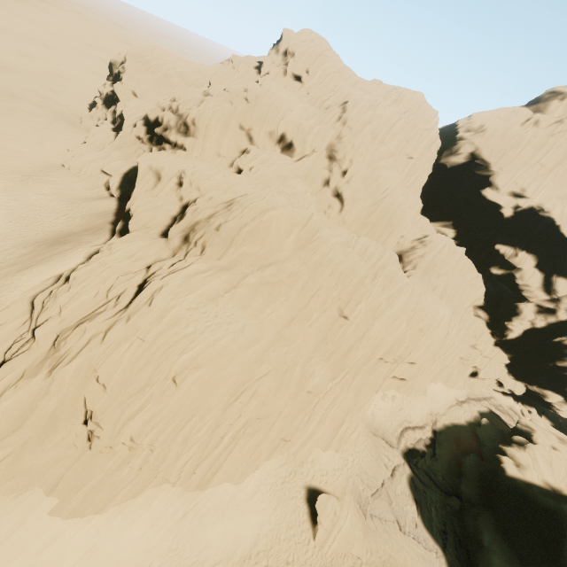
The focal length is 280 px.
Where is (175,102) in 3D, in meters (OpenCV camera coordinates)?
(-14.13, -23.79, 37.22)

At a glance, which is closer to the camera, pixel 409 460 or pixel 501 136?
pixel 409 460

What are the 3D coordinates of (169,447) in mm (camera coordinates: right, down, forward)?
(-6161, 8895, 15344)

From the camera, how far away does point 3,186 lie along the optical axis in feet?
99.4

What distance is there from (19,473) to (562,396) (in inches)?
2277

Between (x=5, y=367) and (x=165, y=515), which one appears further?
(x=165, y=515)

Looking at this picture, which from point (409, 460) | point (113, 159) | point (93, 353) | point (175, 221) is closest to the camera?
point (93, 353)

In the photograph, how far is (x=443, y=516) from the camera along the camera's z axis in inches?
1005

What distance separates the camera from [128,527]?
16516 mm

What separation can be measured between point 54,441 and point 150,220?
1734 centimetres

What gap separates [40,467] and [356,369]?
22.9 metres

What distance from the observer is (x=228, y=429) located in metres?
18.7

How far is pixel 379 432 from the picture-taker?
96.8ft

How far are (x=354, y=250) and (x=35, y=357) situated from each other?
27.3 m

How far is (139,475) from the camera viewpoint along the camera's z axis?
17.1 m

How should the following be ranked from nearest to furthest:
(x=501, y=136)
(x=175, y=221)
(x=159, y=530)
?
(x=159, y=530) → (x=175, y=221) → (x=501, y=136)

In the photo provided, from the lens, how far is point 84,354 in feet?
49.5

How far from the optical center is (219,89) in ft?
119

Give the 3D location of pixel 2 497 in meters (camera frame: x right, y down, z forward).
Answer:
(-14.53, 11.05, 14.64)

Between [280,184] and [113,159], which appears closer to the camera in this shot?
[280,184]

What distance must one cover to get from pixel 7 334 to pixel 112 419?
1124 cm

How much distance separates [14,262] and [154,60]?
4696 centimetres

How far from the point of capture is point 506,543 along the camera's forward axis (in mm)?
23594
